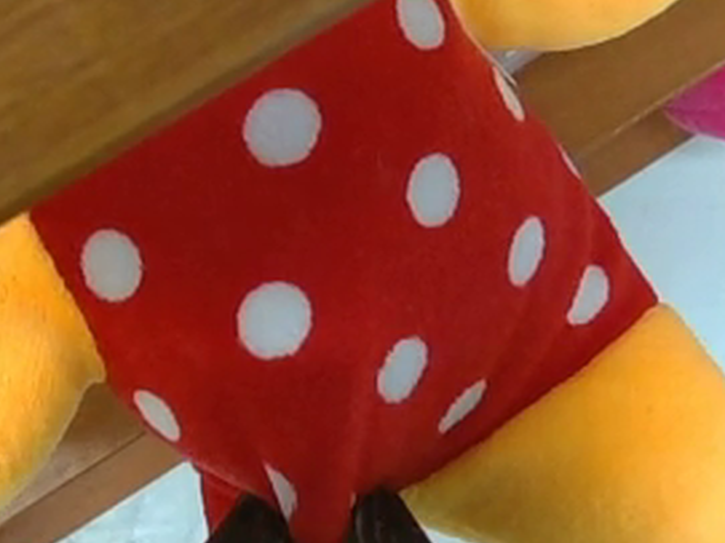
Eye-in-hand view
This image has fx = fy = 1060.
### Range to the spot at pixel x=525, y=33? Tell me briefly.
It's 6 inches away.

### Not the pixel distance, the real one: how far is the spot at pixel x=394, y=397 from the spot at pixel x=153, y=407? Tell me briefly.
1 inch or so.

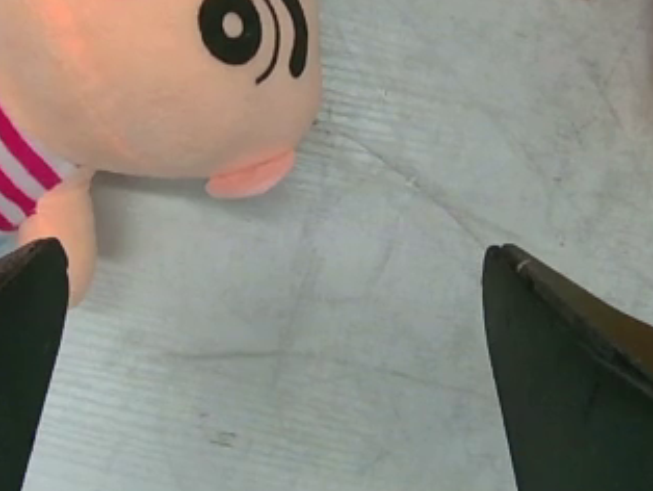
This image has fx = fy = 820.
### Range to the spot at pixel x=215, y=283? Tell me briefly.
It's 13 inches away.

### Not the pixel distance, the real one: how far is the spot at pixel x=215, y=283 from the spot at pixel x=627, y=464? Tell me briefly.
10 inches or so.

